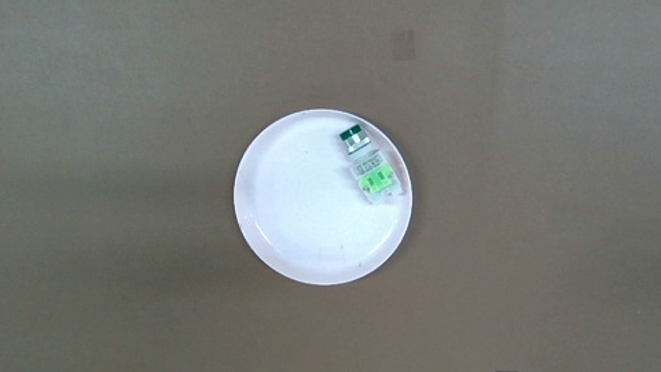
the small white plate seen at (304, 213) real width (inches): 7.3
